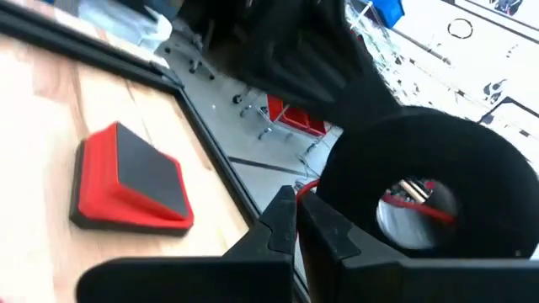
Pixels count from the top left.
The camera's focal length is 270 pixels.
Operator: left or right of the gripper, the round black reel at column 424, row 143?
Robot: Right
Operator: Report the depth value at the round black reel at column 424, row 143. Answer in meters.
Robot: 0.104 meters
